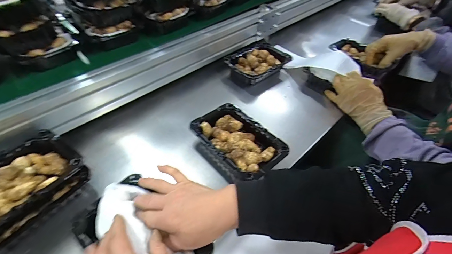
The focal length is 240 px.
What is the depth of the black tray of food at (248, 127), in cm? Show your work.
Edge pixels: (210, 111), (263, 174)
True span ~ 17.3 cm
Apparent span = sqrt((263 - 210)**2 + (174 - 111)**2) = 82 px
Distance from the camera = focal length * true span / apparent span = 240 * 17.3 / 82 = 50.6 cm
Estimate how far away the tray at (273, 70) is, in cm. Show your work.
Edge pixels: (232, 77), (282, 52)
True span ~ 16.8 cm
Apparent span = sqrt((282 - 232)**2 + (77 - 52)**2) = 56 px
Distance from the camera = focal length * true span / apparent span = 240 * 16.8 / 56 = 72.0 cm
